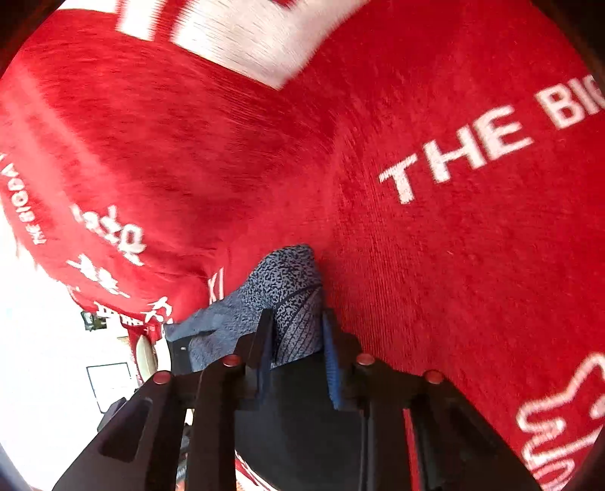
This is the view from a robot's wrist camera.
Quick one: depth of the point at (318, 284) (m)? Number only. Answer: 0.134
Quick one: depth of the point at (240, 244) (m)? Number only. Answer: 0.270
Quick one: depth of the point at (412, 267) (m)? Number only. Answer: 0.110
Quick one: depth of the point at (470, 249) (m)? Number only. Answer: 0.086
Quick one: depth of the point at (183, 259) (m)? Number only. Answer: 0.347
Quick one: depth of the point at (343, 264) (m)? Number only. Answer: 0.146
For this image, determine the depth of the point at (368, 257). In m, please. Number only. Answer: 0.132
How far is the point at (343, 264) away from the point at (470, 249) (m)? Number only. Answer: 0.079
